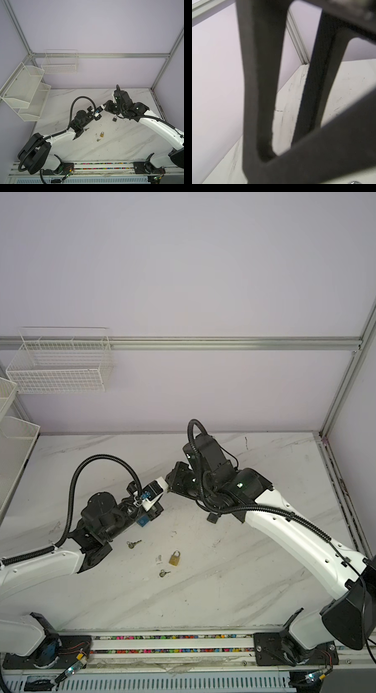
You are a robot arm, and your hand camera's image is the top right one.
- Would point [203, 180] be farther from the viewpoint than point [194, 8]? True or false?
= true
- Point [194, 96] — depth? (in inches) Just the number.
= 18.7
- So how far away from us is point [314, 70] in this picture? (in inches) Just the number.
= 3.3
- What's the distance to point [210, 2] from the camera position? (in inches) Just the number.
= 18.7
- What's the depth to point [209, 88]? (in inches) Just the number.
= 20.1
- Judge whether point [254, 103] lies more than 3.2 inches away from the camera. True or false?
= false
